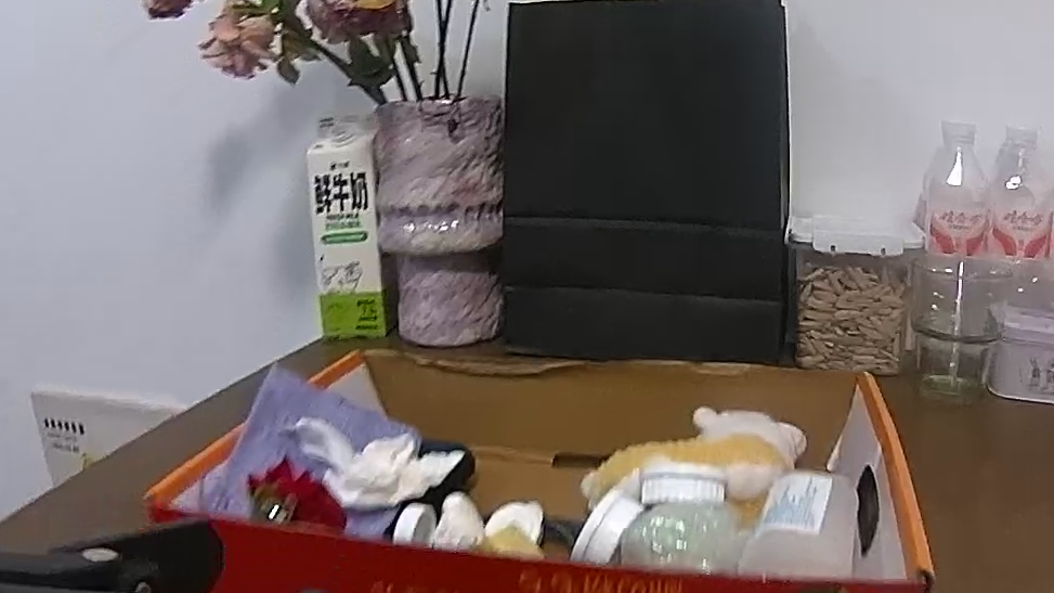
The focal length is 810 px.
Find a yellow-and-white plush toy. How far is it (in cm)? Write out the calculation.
Pixel: (747, 446)
Opposite edges: (613, 455), (791, 468)
Apparent span = √((791 − 613)² + (468 − 455)²) = 178 px
Real span ≈ 9.0 cm
Distance = focal length × real span ÷ apparent span = 810 × 9.0 ÷ 178 = 41.0 cm
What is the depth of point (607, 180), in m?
0.69
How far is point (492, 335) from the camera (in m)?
0.81
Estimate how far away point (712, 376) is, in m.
0.49
